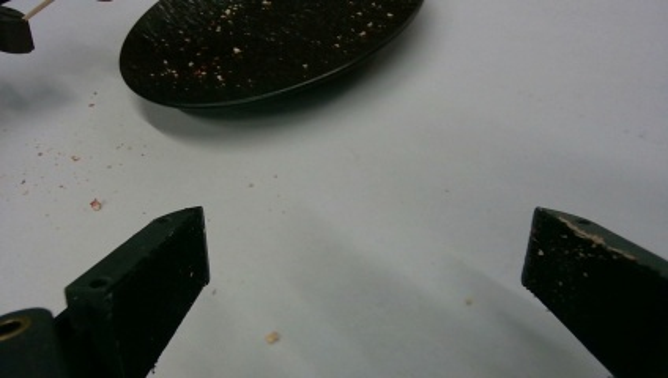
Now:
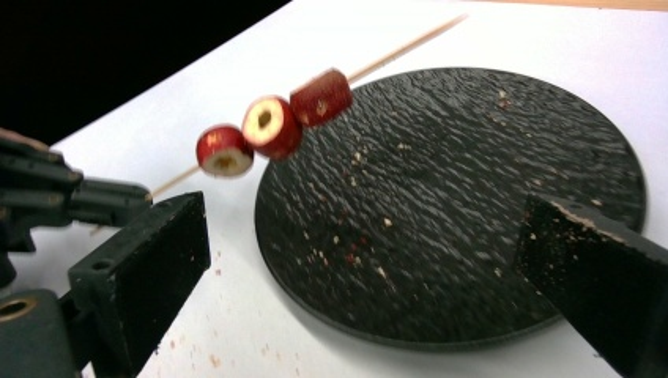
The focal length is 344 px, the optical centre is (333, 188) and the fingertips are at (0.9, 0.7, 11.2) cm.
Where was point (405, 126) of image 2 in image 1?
out of view
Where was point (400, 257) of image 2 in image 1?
[240, 70]
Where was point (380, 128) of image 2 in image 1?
out of view
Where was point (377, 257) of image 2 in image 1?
[220, 71]
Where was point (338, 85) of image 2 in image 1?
out of view
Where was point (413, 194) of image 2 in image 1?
[263, 32]
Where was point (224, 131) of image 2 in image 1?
out of view
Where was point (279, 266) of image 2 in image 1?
[133, 77]
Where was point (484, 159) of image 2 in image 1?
[325, 6]
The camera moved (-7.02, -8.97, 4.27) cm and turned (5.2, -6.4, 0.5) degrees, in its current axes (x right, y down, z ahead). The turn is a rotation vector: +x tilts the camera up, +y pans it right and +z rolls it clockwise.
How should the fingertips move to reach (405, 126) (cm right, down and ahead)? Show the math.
Match in image 1: out of view, so can't triangulate
Depth by eye ≈ 24.7 cm
Right of the camera = (x − centre x) × depth / focal length = (405 − 333) × 24.7 / 344 = 5.2 cm
Down from the camera = (y − centre y) × depth / focal length = (126 − 188) × 24.7 / 344 = -4.5 cm
From the fingertips = (right, down, depth) − fingertips = (5.2, -4.5, 24.7) − (0.9, 0.7, 11.2) = (4.3, -5.2, 13.5) cm
Would closing now pinch that exact spot? no
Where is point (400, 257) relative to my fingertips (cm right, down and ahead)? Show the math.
Match in image 1: (240, 70)
Lens distortion: small
Without the rotation = (240, 70) rotated by (-5.2, 6.4, -0.5) degrees = (281, 107)
Parallax in y = 107 − 257 = -150 px
Pixels from centre = 107 − 188 = -81 px
Depth = (focal length × move down − pixels from centre × move ahead) / parallax = (344 × (-8.97) − (-81) × 4.27) / (-150) = (-3085.68 − (-345.87)) / (-150) = -2739.81 / (-150) = 18.3 cm
Right of the camera = (x − centre x) × depth / focal length = (400 − 333) × 18.3 / 344 = 3.6 cm
Down from the camera = (y − centre y) × depth / focal length = (257 − 188) × 18.3 / 344 = 3.7 cm
From the fingertips = (right, down, depth) − fingertips = (3.6, 3.7, 18.3) − (0.9, 0.7, 11.2) = (2.7, 3.0, 7.1) cm
Would closing now pinch that exact spot? no
